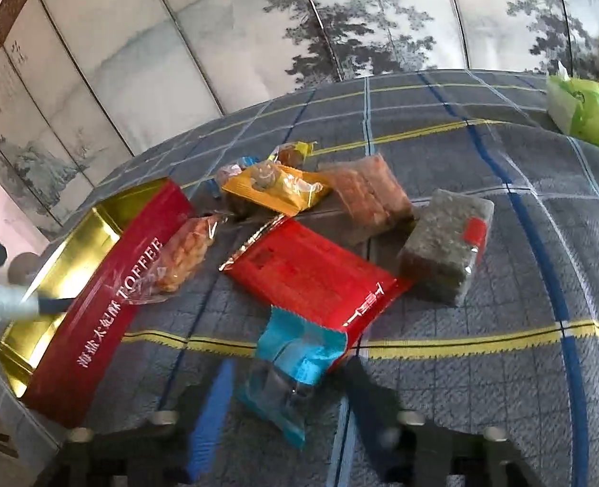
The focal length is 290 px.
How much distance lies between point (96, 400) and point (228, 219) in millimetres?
181

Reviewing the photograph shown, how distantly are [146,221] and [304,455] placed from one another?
0.679 feet

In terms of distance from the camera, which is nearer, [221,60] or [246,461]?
[246,461]

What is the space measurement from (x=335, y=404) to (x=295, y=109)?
0.509m

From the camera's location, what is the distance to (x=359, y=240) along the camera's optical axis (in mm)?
180

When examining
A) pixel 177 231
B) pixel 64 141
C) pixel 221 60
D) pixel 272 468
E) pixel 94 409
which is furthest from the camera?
pixel 64 141

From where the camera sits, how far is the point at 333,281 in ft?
0.479

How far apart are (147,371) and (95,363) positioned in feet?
0.183

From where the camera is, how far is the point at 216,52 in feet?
2.996

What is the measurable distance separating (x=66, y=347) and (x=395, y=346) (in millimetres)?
215

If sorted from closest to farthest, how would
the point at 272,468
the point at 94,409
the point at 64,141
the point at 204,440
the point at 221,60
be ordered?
the point at 204,440
the point at 272,468
the point at 94,409
the point at 221,60
the point at 64,141

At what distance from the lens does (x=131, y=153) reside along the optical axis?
1.230 m

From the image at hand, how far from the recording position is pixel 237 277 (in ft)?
0.598

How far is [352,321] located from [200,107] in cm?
122.2

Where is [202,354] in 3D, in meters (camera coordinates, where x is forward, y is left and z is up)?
(0.153, 0.056, -0.063)

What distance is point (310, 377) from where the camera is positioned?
0.106 m

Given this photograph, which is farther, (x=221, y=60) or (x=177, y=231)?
(x=221, y=60)

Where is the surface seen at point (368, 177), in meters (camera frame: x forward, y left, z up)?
(0.200, -0.048, 0.047)

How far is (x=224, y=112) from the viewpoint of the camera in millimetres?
1117

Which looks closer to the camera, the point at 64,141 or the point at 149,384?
the point at 149,384

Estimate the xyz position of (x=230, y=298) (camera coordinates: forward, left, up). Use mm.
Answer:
(178, 43, -34)

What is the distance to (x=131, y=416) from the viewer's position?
13.5cm

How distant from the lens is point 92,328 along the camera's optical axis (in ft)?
0.562
